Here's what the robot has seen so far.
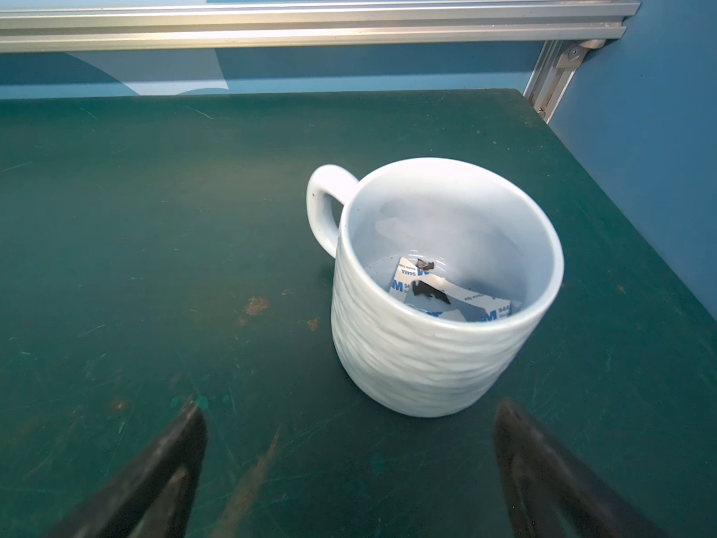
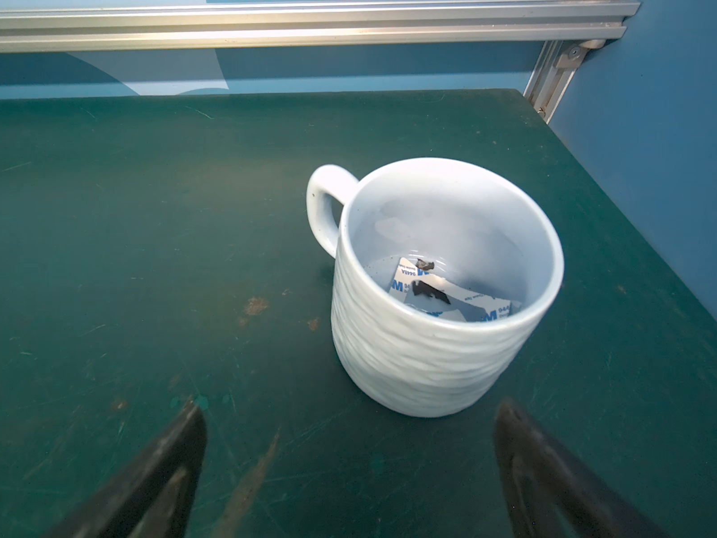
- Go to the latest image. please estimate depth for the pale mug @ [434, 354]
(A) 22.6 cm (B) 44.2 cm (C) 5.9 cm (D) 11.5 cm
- D
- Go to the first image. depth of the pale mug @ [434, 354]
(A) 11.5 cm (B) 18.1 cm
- A
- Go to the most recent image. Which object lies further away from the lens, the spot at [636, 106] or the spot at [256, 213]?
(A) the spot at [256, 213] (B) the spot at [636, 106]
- B
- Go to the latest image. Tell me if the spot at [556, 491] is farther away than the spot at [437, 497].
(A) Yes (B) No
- B
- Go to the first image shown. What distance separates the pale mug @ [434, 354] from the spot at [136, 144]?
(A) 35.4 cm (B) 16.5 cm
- A
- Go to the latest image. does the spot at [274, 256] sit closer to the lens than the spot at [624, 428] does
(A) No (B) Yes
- A
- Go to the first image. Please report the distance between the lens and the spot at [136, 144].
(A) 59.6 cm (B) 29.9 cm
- B
